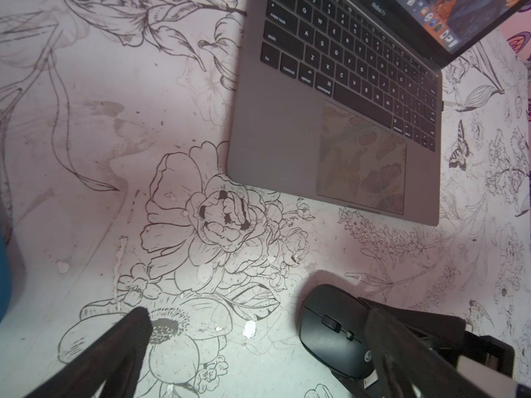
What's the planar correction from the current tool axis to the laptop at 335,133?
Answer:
7.3 centimeters right; 4.0 centimeters up
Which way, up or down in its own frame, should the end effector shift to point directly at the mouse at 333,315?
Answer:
down
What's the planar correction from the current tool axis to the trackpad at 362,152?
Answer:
10.7 centimeters right; 2.0 centimeters up
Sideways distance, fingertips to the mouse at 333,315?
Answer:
6.2 centimeters right
